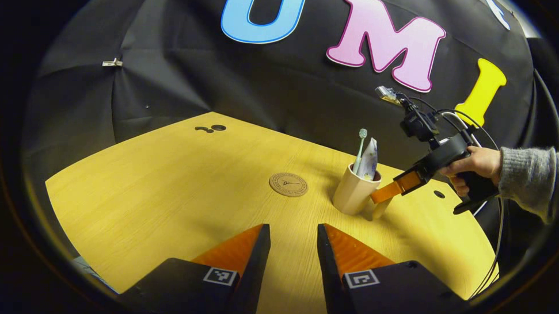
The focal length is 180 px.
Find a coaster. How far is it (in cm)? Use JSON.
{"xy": [288, 184], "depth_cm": 42.3}
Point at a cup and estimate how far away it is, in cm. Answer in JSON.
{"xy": [353, 194], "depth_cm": 34.2}
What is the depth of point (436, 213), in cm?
41.8
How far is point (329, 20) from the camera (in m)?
0.429
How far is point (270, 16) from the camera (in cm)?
44.2
